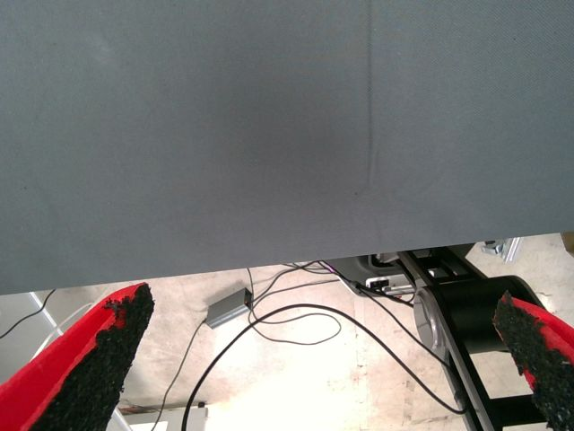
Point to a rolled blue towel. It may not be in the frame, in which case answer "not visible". not visible
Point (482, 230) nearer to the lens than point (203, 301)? yes
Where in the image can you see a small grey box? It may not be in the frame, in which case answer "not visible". (229, 307)
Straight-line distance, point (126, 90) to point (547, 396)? approx. 26.3 centimetres
